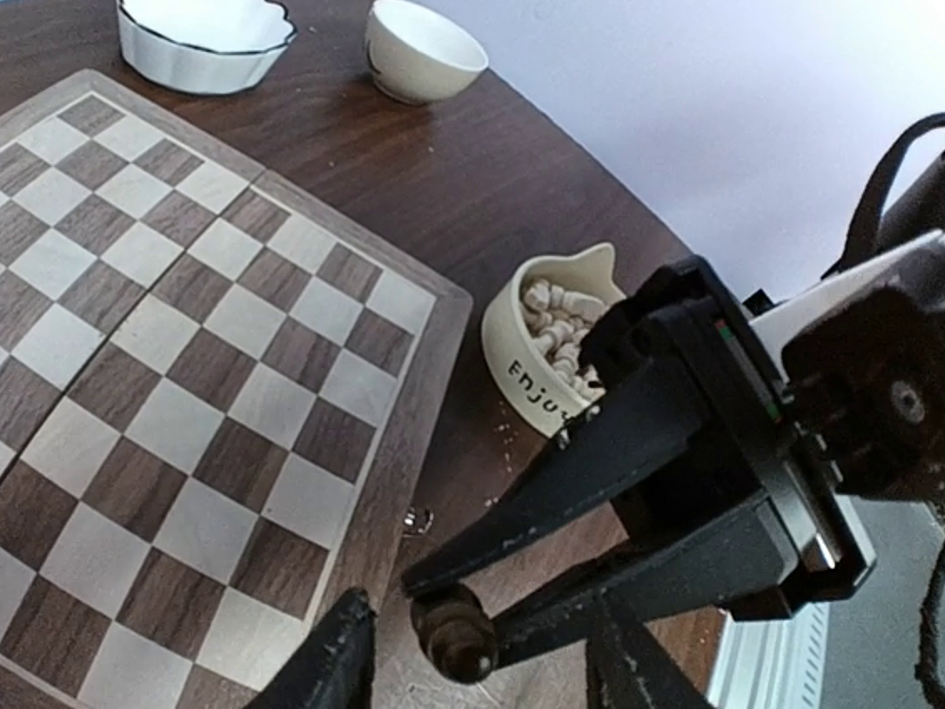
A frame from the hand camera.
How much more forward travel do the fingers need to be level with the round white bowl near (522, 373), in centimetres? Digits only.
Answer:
21.5
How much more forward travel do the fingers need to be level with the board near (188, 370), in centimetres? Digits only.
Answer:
11.6
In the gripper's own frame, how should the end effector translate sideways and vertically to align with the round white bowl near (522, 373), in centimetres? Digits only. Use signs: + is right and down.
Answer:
(+2.2, +6.9)
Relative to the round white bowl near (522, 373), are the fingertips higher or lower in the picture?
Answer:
lower
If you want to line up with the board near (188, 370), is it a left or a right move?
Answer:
left
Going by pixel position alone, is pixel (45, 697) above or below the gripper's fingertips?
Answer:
below
